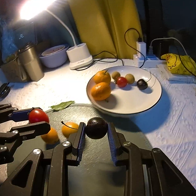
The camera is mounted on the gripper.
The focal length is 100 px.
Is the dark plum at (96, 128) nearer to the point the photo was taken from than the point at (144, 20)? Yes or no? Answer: yes
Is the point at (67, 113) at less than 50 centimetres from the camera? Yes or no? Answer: yes
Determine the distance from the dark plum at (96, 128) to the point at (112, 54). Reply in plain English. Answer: Taking depth into account, the dark plum at (96, 128) and the point at (112, 54) are 381 millimetres apart.
